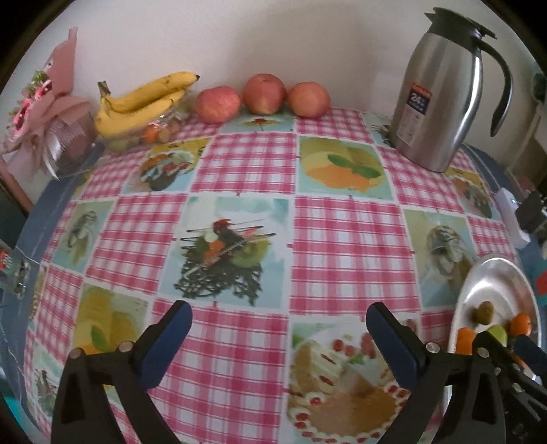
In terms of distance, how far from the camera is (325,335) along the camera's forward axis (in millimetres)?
152

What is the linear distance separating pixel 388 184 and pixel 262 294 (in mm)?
201

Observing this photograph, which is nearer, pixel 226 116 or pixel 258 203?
pixel 258 203

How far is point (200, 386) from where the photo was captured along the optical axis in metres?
0.130

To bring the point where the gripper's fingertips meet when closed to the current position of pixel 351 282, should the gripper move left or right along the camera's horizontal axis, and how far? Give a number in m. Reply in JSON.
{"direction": "right", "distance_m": 0.065}

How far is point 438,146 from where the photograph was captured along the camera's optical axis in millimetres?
217

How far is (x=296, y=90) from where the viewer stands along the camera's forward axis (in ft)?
0.914

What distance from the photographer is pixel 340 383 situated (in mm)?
131

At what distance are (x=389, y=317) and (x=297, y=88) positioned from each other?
346 millimetres

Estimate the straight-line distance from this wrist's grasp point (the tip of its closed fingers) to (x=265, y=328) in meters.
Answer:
0.044

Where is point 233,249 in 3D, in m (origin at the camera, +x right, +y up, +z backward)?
(-0.041, -0.008, -0.192)

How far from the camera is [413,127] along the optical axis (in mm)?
225

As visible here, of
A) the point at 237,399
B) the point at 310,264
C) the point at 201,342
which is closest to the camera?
the point at 237,399

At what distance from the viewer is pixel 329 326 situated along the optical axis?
0.155m

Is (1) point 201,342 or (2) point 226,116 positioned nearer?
(1) point 201,342

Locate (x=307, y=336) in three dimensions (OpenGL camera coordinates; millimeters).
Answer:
(24, -75, -152)

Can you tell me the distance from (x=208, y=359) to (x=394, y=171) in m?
0.302

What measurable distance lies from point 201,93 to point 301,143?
197 millimetres

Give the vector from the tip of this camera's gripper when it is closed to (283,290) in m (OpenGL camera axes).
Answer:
(0.005, -0.007, -0.041)

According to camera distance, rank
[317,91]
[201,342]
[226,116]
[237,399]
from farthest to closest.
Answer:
[226,116]
[317,91]
[201,342]
[237,399]

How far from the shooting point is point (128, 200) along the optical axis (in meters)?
0.230

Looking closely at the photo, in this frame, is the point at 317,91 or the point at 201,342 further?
the point at 317,91

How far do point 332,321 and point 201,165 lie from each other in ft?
0.785

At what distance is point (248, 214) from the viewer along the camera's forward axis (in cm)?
21.2

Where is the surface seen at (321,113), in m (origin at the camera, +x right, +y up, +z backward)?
(0.076, 0.218, -0.307)

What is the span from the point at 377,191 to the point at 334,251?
0.333 ft

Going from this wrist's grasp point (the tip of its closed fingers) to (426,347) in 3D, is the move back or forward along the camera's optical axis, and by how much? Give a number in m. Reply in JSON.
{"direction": "back", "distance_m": 0.070}
